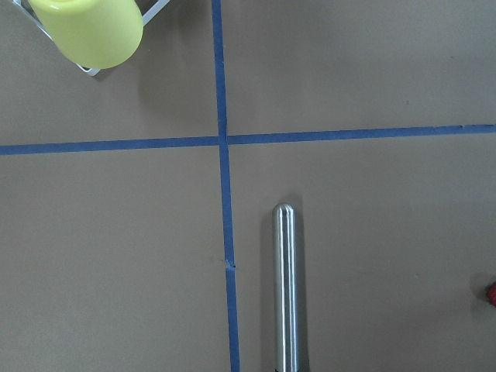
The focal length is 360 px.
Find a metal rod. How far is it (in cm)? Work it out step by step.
Pixel: (284, 244)
Edges: (275, 288), (296, 287)
Span in the image = √((296 - 275)² + (288 - 287)²) = 21 px
Actual span ≈ 2.2 cm
Distance = focal length · actual span / span in the image = 360 · 2.2 / 21 = 37.7 cm
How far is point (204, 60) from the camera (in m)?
0.387
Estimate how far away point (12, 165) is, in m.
0.380
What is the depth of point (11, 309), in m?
0.380
